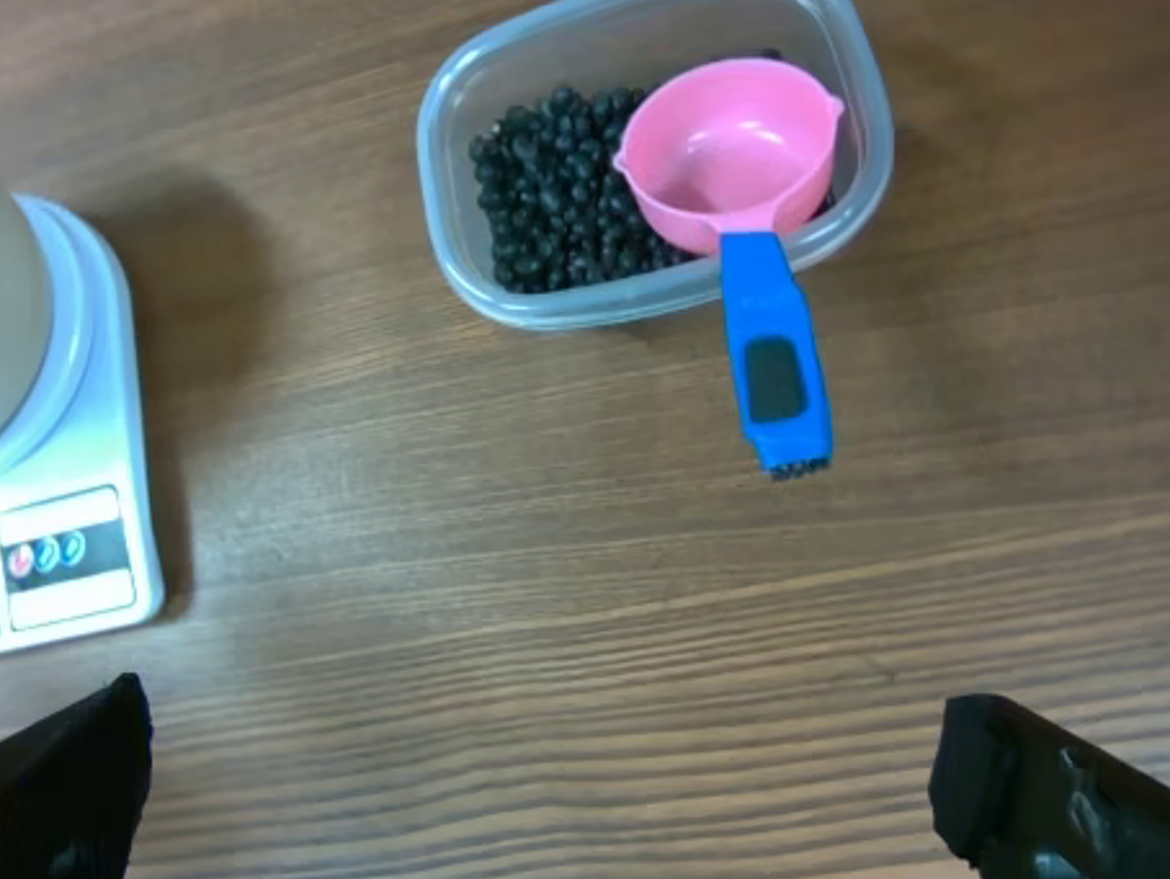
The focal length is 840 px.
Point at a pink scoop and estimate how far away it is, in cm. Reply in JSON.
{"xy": [728, 140], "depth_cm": 31.9}
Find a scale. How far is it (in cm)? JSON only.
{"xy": [6, 555], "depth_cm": 37.8}
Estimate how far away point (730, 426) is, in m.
0.337
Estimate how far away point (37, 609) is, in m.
0.374
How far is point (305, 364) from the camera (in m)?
0.383
